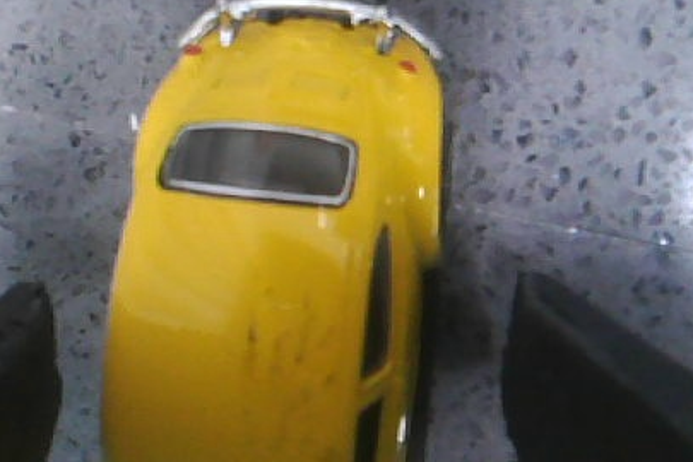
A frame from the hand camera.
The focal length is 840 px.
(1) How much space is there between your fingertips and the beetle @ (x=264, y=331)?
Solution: It measures 1.7 cm.
